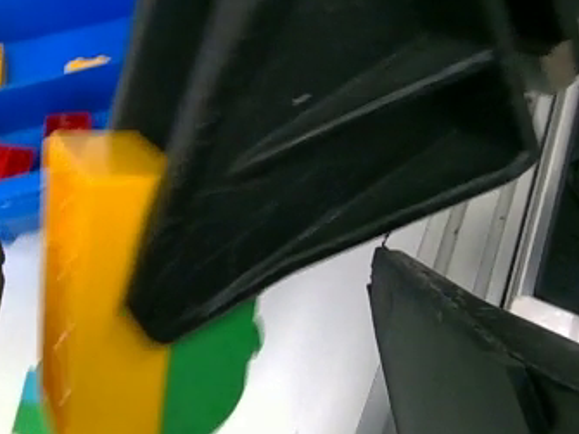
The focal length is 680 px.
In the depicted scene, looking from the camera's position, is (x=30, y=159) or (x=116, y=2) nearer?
(x=30, y=159)

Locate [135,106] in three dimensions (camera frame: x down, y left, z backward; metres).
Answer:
(-0.025, 0.034, -0.148)

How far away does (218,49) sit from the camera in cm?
10.9

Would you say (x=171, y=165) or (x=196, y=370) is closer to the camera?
(x=171, y=165)

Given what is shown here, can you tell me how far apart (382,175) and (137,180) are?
1.85 inches

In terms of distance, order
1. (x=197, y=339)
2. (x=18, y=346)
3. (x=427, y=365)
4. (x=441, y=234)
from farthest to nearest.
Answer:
(x=441, y=234) > (x=18, y=346) > (x=197, y=339) > (x=427, y=365)

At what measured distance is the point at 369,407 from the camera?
435 millimetres

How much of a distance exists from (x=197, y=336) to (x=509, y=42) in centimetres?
7.8

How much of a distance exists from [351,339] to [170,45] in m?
0.33

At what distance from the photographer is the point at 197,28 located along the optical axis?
0.487 ft

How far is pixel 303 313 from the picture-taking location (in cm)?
45.3

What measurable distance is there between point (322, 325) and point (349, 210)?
327 mm

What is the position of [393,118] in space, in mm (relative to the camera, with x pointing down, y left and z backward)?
(-18, -19, -129)

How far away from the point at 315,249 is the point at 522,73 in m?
0.05

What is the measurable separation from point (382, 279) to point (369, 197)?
0.059 feet

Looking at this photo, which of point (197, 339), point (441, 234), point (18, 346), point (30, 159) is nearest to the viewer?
point (197, 339)

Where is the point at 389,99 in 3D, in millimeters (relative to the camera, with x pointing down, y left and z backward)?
(-21, -17, -122)

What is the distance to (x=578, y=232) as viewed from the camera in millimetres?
484

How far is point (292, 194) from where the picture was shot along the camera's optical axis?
12.6cm

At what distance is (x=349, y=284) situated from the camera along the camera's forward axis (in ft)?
1.52

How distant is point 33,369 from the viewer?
16.54 inches

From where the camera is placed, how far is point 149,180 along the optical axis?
0.12 metres

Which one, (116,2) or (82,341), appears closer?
(82,341)
